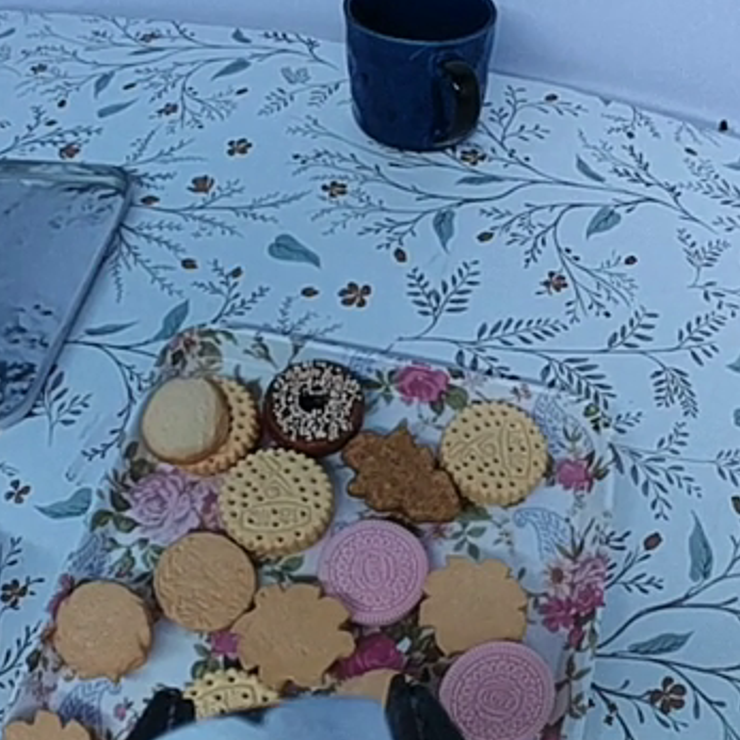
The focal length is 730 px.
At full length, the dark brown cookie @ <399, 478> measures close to five centimetres.
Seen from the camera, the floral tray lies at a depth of twenty-eight centimetres.
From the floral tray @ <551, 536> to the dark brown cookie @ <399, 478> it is seven centimetres.
